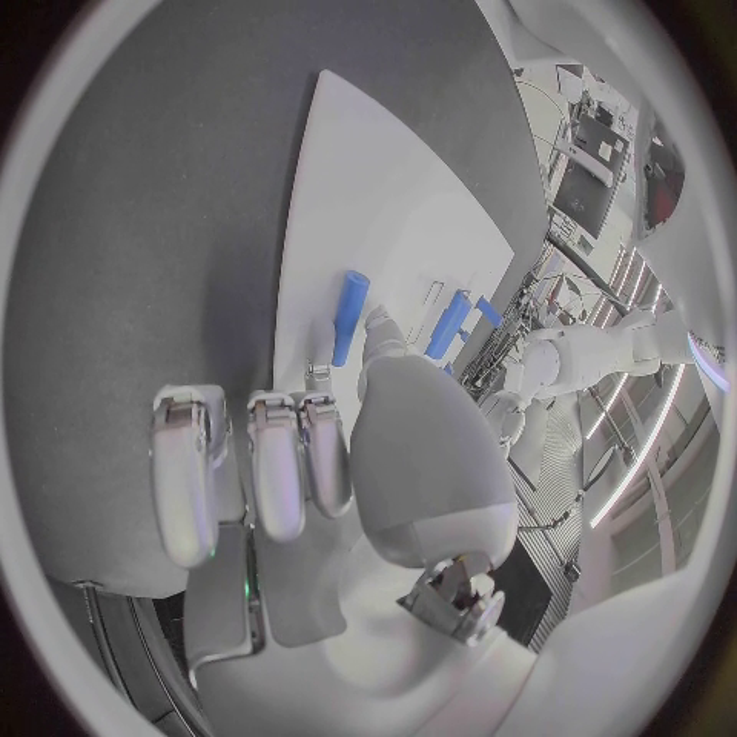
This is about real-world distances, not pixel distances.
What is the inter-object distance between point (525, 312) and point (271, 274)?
88.5 cm

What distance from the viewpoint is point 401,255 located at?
132mm

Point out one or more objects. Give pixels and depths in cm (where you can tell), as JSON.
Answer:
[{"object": "counter", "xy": [171, 201]}, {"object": "board", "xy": [386, 201], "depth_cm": 10.0}, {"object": "blue cylinder", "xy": [350, 315], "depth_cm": 11.5}]

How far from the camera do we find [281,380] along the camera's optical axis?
13.2cm

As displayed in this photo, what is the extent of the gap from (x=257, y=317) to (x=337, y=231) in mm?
55

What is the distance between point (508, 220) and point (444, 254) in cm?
16.6

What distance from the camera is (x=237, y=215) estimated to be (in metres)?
0.07

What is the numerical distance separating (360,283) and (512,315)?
745mm

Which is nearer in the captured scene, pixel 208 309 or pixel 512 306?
pixel 208 309

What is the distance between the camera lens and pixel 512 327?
64.6 cm

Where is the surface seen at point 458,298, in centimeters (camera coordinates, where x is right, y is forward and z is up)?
(9.2, 18.0, 5.3)

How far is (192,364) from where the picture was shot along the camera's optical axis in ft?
0.28

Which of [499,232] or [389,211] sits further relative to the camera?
[499,232]

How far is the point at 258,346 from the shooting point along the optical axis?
110mm

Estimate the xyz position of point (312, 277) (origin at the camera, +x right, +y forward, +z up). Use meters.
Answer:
(-0.026, 0.103, 0.039)

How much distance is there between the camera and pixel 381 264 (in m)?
0.13

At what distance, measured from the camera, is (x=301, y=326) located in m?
0.12

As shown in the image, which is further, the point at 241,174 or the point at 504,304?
the point at 504,304
